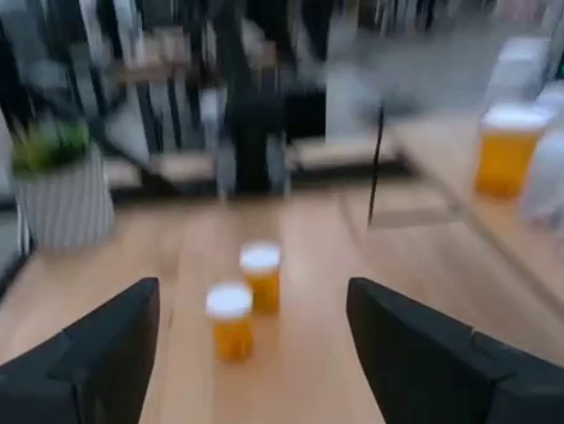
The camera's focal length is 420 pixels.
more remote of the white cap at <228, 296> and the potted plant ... the potted plant
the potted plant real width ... 5 in
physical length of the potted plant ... 7 in
